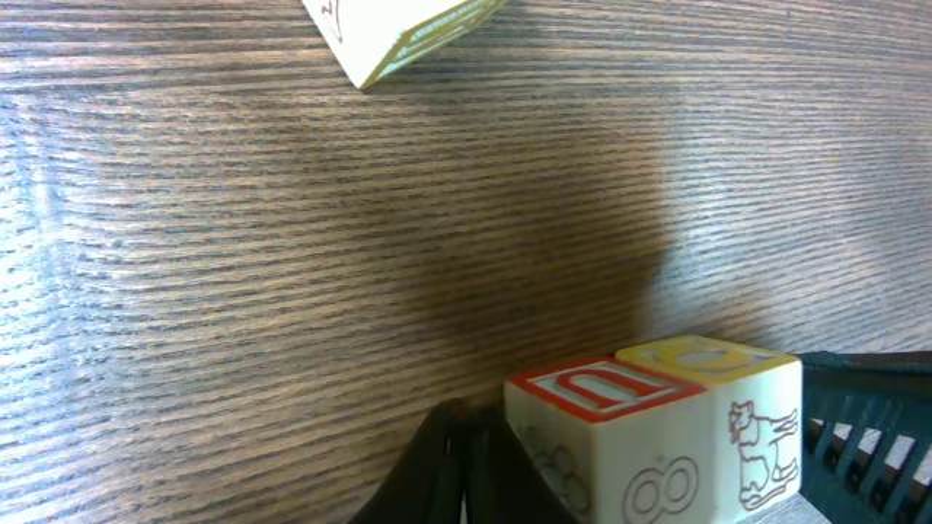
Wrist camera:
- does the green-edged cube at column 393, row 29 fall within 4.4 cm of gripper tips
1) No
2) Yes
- 1
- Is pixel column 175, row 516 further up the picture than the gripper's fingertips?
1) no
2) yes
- 1
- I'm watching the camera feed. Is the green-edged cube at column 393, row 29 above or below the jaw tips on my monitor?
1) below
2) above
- 2
